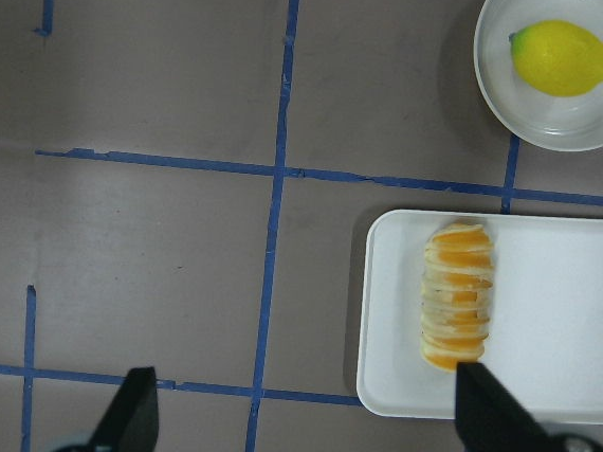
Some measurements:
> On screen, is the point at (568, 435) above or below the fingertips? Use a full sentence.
In the picture, the point at (568, 435) is below the fingertips.
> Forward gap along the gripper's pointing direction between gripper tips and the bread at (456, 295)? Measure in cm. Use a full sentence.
Moving straight along its axis, the tool tip reaches the level of the bread at (456, 295) after 30.9 cm.
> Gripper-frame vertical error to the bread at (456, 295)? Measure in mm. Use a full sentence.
The up/down offset of the bread at (456, 295) from the tool axis, in the gripper's own frame, is 66 mm down.
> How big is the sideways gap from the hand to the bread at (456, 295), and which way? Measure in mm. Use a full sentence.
The sideways correction needed to align the end effector with the bread at (456, 295) is 171 mm right.
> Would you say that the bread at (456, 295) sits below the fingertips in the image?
No.
